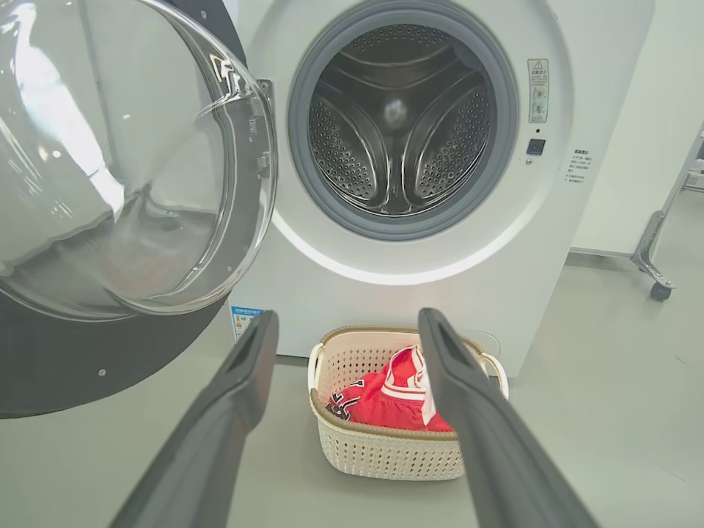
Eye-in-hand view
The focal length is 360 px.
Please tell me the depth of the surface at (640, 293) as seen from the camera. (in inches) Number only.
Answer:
43.7
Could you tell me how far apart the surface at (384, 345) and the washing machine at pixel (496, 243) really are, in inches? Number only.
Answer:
10.1
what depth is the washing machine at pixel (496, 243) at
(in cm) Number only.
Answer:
58.1
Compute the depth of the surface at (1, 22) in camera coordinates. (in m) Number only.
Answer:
0.189
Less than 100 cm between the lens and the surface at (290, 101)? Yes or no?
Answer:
yes
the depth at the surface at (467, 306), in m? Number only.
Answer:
0.650
